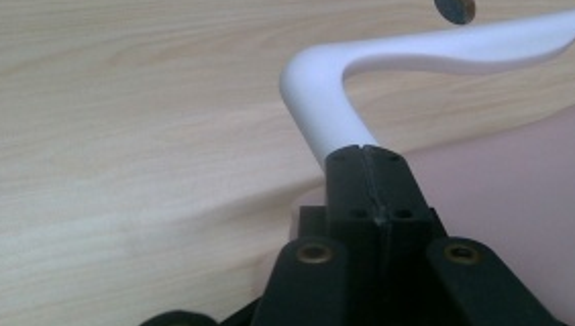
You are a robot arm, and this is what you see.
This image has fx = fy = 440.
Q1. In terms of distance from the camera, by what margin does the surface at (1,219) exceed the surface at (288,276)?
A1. about 22.0 cm

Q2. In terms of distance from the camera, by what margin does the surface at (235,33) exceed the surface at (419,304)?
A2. about 27.9 cm

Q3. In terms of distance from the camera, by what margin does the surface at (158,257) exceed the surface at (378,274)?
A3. about 22.5 cm

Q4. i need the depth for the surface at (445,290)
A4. about 6.5 cm

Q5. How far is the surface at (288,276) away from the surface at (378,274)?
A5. about 2.1 cm

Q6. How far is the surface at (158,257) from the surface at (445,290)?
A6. about 26.9 cm

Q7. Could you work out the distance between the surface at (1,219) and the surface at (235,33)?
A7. about 20.7 cm

